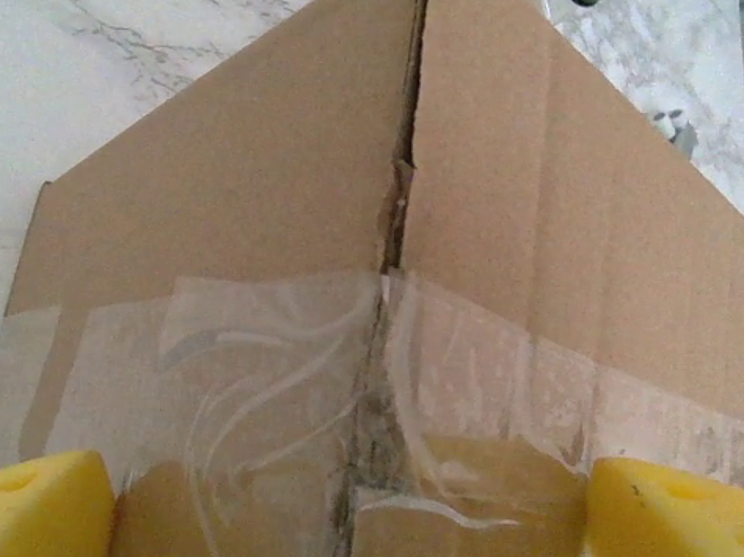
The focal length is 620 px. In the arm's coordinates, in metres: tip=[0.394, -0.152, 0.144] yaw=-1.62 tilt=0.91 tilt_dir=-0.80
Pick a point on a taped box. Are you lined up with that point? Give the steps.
Taped box: at (393, 276)
Going straight down, the gripper lands at: (346, 490)
Error right in the image ≈ -0.015 m (measured in the arm's xy plane; from this camera angle, the point appears right of the landing spot)
Error up in the image ≈ 0.029 m
Image right, in the arm's axes = (cos(yaw), sin(yaw)) = (cos(-1.62), sin(-1.62)) = (-0.049, -0.999)
Image up, in the arm's axes = (-sin(yaw), cos(yaw)) = (0.999, -0.049)
Move = error right × image right + error up × image up = -0.015 × (-0.049, -0.999) + 0.029 × (0.999, -0.049) = (0.030, 0.014) m
Target = tip + move = (0.394, -0.152) + (0.030, 0.014) = (0.424, -0.138) m
Length of the move = √(0.030² + 0.014²) = 0.033 m
Lined up (within 0.02 m)? 0.033 ≥ 0.02, so no
